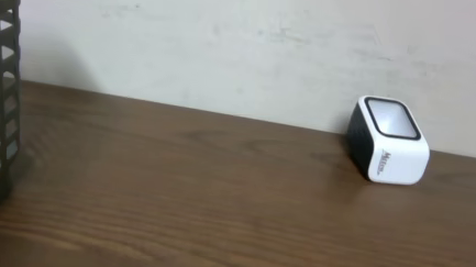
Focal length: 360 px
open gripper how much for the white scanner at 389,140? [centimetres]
about 12.0 cm
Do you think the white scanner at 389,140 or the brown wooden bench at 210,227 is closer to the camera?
the brown wooden bench
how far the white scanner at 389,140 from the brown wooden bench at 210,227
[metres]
about 0.277 m
